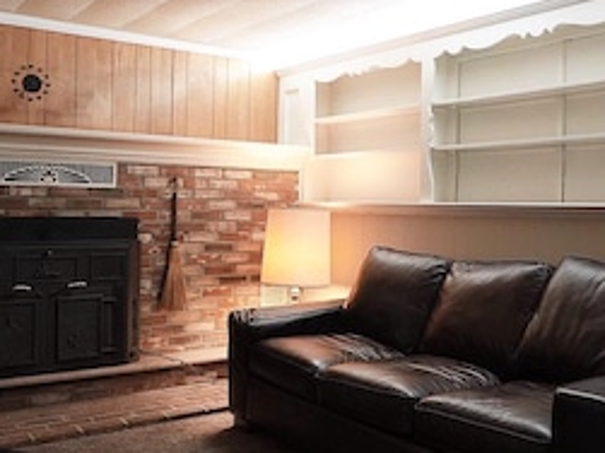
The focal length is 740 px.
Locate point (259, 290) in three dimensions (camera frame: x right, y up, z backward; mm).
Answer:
(-281, -431, -5235)

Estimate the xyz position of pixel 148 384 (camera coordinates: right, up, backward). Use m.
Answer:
(-0.88, -0.91, -4.50)

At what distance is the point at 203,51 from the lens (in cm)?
512

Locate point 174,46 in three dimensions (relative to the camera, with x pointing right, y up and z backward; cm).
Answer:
(-83, 120, -499)

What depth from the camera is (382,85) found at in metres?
4.86

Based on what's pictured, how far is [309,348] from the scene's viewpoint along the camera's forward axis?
11.0ft

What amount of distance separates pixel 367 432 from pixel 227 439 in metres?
0.97

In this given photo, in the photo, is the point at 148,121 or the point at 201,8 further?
the point at 148,121

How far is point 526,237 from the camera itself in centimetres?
354

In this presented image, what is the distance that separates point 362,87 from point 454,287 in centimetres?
214

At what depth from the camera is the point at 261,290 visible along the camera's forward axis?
5.22 m

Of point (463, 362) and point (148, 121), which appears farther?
point (148, 121)

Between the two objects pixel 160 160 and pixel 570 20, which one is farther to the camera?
pixel 160 160

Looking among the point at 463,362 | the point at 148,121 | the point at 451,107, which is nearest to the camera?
the point at 463,362

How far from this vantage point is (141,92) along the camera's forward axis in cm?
492

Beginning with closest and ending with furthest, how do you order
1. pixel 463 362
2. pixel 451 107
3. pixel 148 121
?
pixel 463 362 → pixel 451 107 → pixel 148 121

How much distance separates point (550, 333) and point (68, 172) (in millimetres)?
2965

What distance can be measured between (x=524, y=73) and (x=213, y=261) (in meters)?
2.37

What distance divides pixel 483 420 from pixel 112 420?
2.16 m

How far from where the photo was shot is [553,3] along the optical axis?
11.0ft

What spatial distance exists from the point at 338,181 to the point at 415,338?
78.1 inches

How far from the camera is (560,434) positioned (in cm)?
203

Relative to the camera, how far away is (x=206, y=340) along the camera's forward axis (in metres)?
5.01
